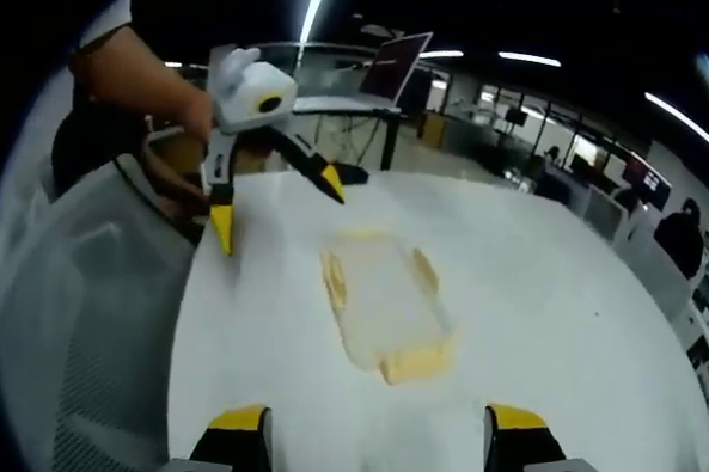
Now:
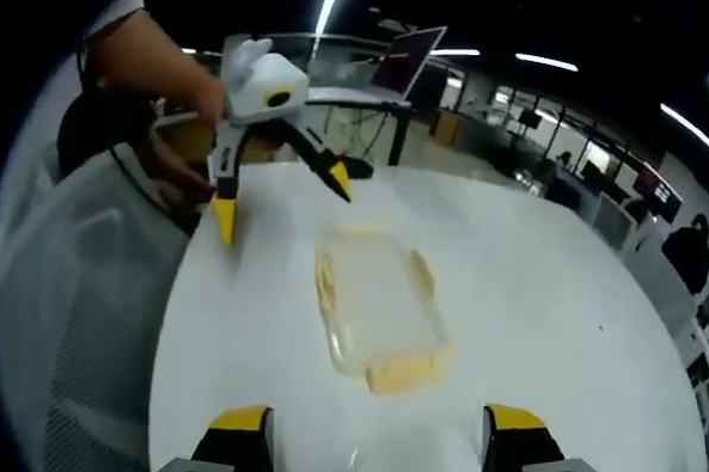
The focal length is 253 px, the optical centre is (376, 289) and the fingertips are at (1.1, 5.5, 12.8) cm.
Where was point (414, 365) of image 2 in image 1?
[425, 356]
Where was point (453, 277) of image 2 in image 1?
[454, 273]
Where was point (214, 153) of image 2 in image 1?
[207, 160]
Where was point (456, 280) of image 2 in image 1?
[456, 275]
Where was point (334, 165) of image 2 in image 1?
[324, 168]
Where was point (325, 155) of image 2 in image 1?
[315, 160]
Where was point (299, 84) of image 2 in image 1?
[288, 89]
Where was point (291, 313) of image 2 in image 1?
[302, 313]
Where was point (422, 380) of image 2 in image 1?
[432, 370]
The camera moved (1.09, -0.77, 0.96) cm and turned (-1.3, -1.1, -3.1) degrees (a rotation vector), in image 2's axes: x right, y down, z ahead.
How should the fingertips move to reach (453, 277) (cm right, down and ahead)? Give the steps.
In image 1: (454, 273)
Lens distortion: small
With the camera's turn undone = (454, 273) rotated by (1.3, 1.1, 3.1) degrees = (460, 272)
Disparity in x = 460 - 453 = 7 px, too small to triangulate
Depth by eye ~ 29.6 cm
Right of the camera ~ 9.3 cm
Down from the camera ~ -1.4 cm
From the fingertips = (right, down, depth) - fingertips = (9.3, -1.4, 29.6) - (1.1, 5.5, 12.8) = (8.2, -6.9, 16.8) cm
Between the fingers? no
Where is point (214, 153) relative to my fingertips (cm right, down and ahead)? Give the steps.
In image 1: (207, 160)
Lens distortion: too large to triangulate
Depth by eye ~ 18.1 cm
Right of the camera ~ -15.7 cm
Down from the camera ~ -13.1 cm
From the fingertips = (right, down, depth) - fingertips = (-15.7, -13.1, 18.1) - (1.1, 5.5, 12.8) = (-16.8, -18.6, 5.3) cm
Between the fingers? no
